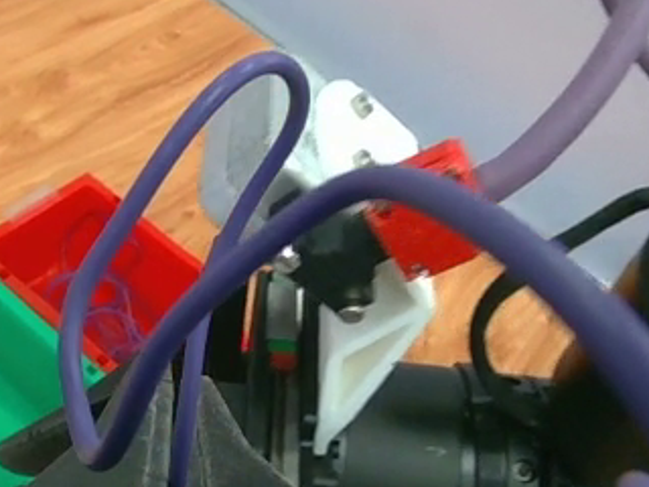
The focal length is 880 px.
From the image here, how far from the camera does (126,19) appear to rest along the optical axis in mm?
902

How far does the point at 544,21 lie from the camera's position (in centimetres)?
87.9

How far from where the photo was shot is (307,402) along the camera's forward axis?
212mm

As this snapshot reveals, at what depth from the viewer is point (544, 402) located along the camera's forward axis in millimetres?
237

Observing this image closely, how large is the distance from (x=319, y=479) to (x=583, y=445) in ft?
0.203

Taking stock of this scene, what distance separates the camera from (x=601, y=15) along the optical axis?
849 millimetres

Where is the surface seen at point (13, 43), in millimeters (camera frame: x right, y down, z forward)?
(-302, -194, 818)

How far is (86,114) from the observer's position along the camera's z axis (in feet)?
2.584

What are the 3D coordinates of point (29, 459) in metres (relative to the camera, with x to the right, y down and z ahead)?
(-0.096, 0.070, 0.270)

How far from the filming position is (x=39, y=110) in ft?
2.522

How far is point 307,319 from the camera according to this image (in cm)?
21.9

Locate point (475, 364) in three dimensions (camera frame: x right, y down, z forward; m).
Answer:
(0.040, 0.034, 0.252)

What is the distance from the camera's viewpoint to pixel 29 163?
72.5 cm
